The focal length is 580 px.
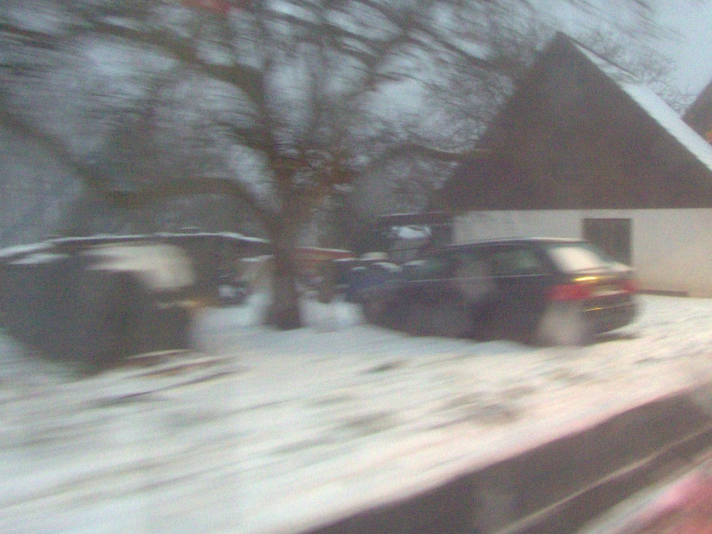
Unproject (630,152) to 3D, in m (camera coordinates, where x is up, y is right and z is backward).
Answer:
(3.10, 7.73, -15.68)

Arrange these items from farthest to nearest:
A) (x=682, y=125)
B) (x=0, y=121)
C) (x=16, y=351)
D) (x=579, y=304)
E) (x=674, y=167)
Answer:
(x=682, y=125)
(x=674, y=167)
(x=16, y=351)
(x=0, y=121)
(x=579, y=304)

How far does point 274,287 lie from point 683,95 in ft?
86.8

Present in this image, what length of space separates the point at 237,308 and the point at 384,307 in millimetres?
6194

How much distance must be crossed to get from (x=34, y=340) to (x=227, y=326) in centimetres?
301

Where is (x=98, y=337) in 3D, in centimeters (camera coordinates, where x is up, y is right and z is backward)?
(-74, -284, -680)

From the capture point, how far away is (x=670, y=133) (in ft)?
50.1

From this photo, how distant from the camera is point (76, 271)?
24.9 ft

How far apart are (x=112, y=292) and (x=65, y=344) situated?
179 cm

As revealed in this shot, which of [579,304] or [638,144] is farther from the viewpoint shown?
[638,144]

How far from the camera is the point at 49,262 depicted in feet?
29.7

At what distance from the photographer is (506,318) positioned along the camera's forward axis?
7.06 m

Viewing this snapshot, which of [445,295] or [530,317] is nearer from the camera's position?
[530,317]

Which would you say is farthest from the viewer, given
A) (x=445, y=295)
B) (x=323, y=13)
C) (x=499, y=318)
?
(x=445, y=295)

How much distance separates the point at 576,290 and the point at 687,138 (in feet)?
34.9

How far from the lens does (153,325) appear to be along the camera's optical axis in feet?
23.0

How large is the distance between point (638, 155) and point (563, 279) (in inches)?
438

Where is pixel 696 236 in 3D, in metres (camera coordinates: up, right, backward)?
(0.75, 9.06, -14.81)

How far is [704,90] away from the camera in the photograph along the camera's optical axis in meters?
18.9

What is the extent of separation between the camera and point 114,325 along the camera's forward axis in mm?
6962

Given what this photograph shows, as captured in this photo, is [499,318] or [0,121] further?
[0,121]

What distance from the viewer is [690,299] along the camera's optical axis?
12886 mm

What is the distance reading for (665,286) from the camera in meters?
16.2
